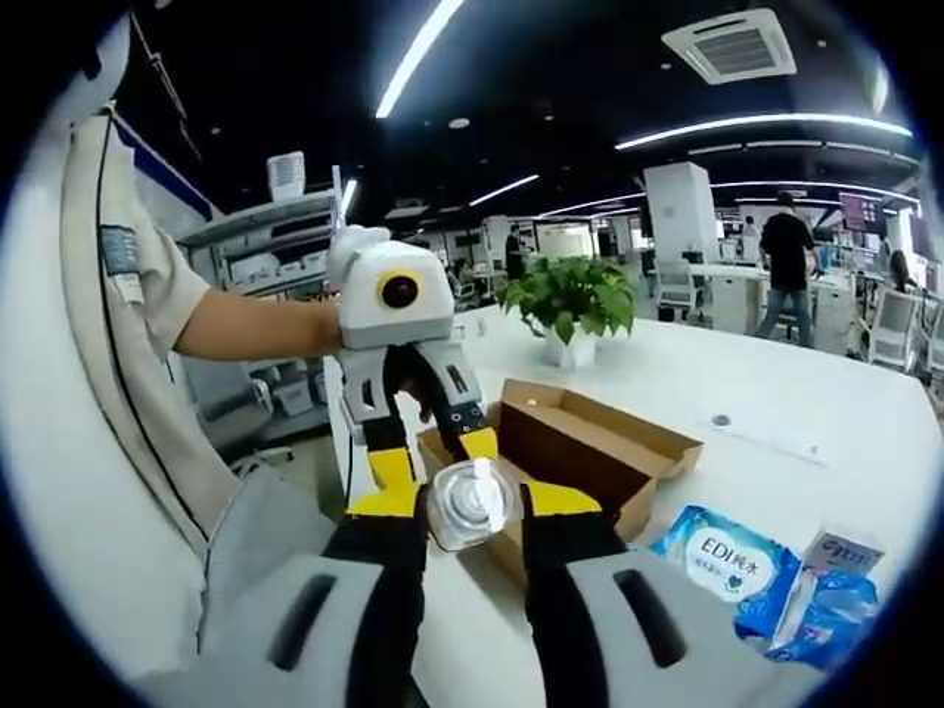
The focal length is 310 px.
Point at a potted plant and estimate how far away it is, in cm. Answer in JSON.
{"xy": [578, 298], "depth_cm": 72.1}
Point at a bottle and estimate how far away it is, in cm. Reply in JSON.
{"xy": [474, 500], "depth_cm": 9.7}
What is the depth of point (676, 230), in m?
4.324
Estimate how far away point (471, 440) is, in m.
0.162
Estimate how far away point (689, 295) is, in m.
2.643
